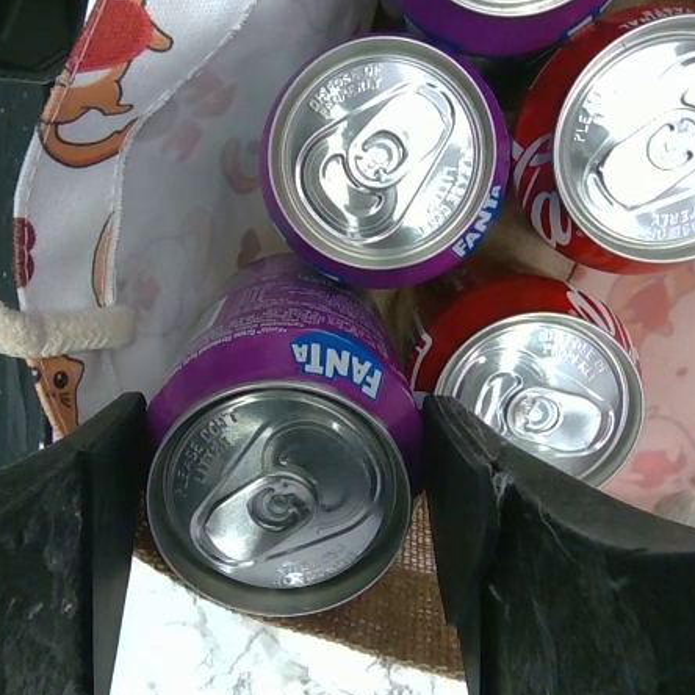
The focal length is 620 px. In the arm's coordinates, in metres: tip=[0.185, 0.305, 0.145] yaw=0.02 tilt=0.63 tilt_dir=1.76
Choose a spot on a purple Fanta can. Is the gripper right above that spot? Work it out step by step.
Purple Fanta can: at (287, 420)
Where the gripper would land: (287, 404)
Offset right in the image ≈ 0.005 m
Offset up in the image ≈ 0.010 m, after correcting for the viewing angle (in raw pixels, the point is below the landing spot)
Image right, in the arm's axes = (cos(yaw), sin(yaw)) = (cos(0.02), sin(0.02)) = (1.000, 0.020)
Image up, in the arm's axes = (-sin(yaw), cos(yaw)) = (-0.020, 1.000)
Move = offset right · image right + offset up · image up = 0.005 · (1.000, 0.020) + 0.010 · (-0.020, 1.000) = (0.005, 0.010) m
New position = tip + move = (0.185, 0.305) + (0.005, 0.010) = (0.190, 0.315) m
Distance to move = √(0.005² + 0.010²) = 0.011 m
Lined up (within 0.02 m)? 0.011 < 0.02, so yes
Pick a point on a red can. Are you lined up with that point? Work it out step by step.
Red can: at (659, 130)
Where the gripper would land: (287, 404)
Offset right in the image ≈ 0.083 m
Offset up in the image ≈ 0.064 m
Image right, in the arm's axes = (cos(yaw), sin(yaw)) = (cos(0.02), sin(0.02)) = (1.000, 0.020)
Image up, in the arm's axes = (-sin(yaw), cos(yaw)) = (-0.020, 1.000)
Move = offset right · image right + offset up · image up = 0.083 · (1.000, 0.020) + 0.064 · (-0.020, 1.000) = (0.082, 0.066) m
New position = tip + move = (0.185, 0.305) + (0.082, 0.066) = (0.267, 0.371) m
Distance to move = √(0.082² + 0.066²) = 0.105 m
Lined up (within 0.02 m)? 0.105 ≥ 0.02, so no
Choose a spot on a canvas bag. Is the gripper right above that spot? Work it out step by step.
Canvas bag: at (141, 208)
Where the gripper would land: (287, 404)
Offset right in the image ≈ -0.039 m
Offset up in the image ≈ 0.046 m
Image right, in the arm's axes = (cos(yaw), sin(yaw)) = (cos(0.02), sin(0.02)) = (1.000, 0.020)
Image up, in the arm's axes = (-sin(yaw), cos(yaw)) = (-0.020, 1.000)
Move = offset right · image right + offset up · image up = -0.039 · (1.000, 0.020) + 0.046 · (-0.020, 1.000) = (-0.040, 0.045) m
New position = tip + move = (0.185, 0.305) + (-0.040, 0.045) = (0.145, 0.350) m
Distance to move = √((-0.040)² + 0.045²) = 0.060 m
Lined up (within 0.02 m)? 0.060 ≥ 0.02, so no
